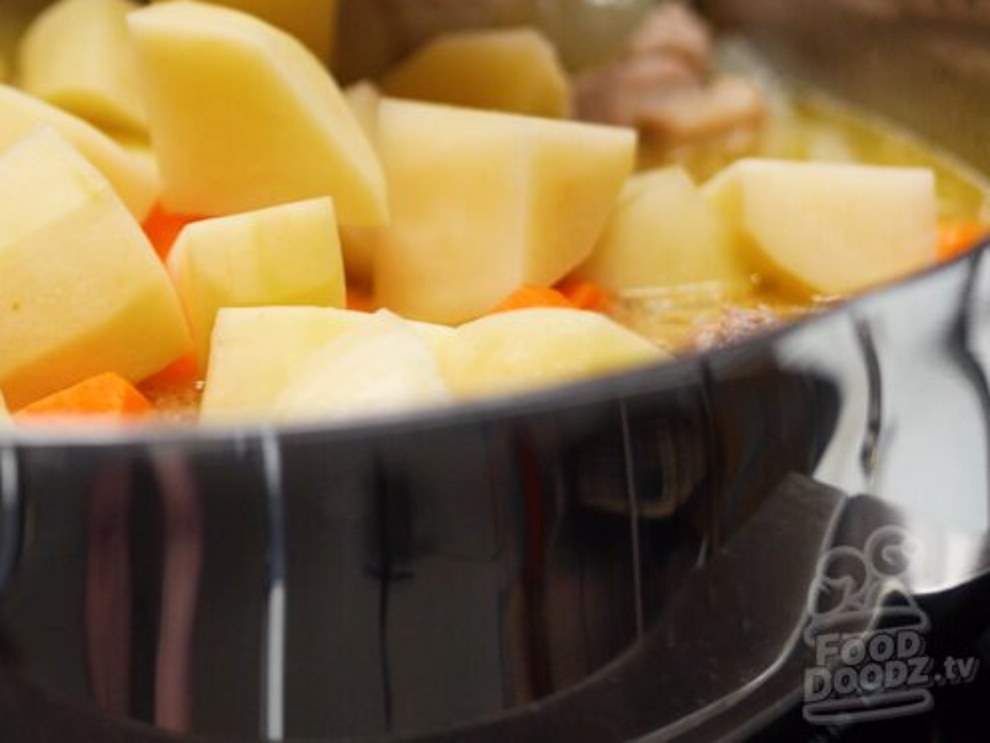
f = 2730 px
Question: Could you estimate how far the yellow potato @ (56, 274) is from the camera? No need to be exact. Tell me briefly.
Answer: Looks like 0.34 m.

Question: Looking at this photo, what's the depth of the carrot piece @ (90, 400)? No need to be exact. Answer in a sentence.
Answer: The carrot piece @ (90, 400) sits about 0.33 m away.

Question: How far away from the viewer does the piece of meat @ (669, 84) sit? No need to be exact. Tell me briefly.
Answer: Around 0.44 m.

